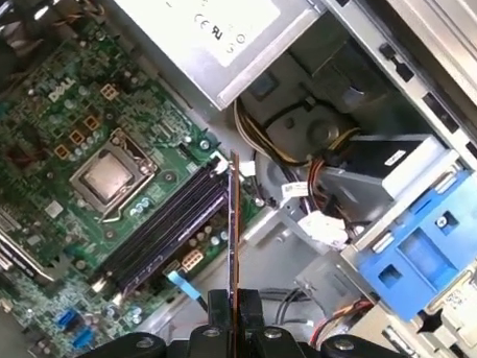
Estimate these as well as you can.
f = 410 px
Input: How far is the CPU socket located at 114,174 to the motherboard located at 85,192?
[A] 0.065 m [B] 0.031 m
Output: [B] 0.031 m
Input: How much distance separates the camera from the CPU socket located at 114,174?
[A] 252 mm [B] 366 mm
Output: [B] 366 mm
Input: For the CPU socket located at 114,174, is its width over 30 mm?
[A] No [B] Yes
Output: [B] Yes
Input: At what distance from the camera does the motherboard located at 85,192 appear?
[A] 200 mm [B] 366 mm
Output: [B] 366 mm
